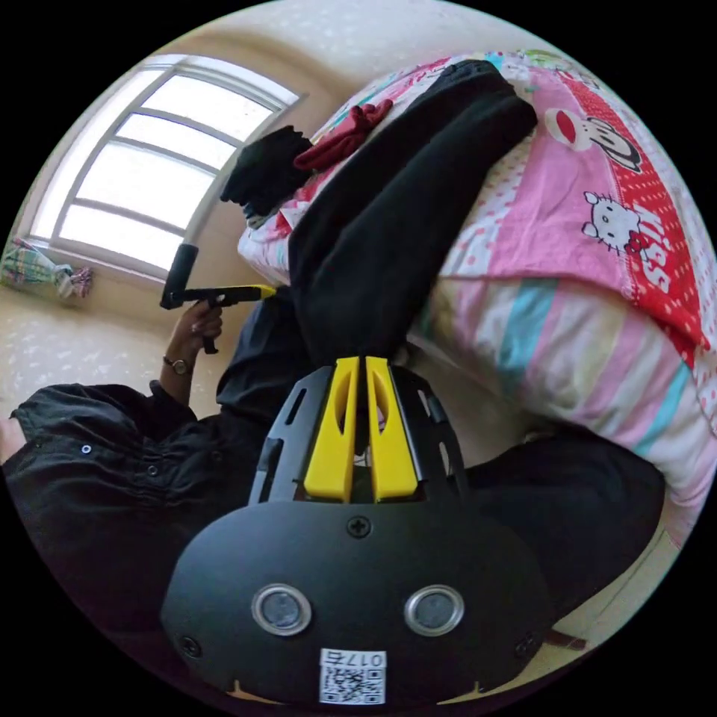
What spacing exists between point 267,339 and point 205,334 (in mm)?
118

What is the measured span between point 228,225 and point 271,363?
4.346ft

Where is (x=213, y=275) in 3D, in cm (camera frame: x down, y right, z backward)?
(-62.1, -99.8, -113.5)

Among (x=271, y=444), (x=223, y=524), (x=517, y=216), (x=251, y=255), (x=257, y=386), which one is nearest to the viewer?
(x=223, y=524)

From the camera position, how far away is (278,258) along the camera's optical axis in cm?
44.1

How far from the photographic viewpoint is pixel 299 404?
92 mm

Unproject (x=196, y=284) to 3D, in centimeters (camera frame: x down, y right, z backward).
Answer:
(-56.2, -112.9, -111.1)

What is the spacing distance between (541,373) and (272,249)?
57.7 centimetres

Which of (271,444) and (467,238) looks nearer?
(271,444)

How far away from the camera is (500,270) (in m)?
0.123

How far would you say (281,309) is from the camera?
0.373 meters

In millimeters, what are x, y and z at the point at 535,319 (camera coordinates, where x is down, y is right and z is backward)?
(-33, 121, -112)

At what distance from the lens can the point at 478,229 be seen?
13.7 cm

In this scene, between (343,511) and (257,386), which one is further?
(257,386)

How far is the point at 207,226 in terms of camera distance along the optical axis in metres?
0.947

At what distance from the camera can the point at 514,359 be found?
12.9cm

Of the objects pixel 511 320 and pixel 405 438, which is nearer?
pixel 405 438

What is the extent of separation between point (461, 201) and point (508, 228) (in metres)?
0.058

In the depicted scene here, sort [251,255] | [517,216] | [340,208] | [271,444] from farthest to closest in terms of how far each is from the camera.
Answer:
[251,255]
[340,208]
[517,216]
[271,444]

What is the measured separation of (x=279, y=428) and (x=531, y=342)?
0.163 metres

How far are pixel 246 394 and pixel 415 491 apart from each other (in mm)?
320

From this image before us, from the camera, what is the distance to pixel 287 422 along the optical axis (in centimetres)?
8.1

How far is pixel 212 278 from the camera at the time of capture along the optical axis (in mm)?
1146
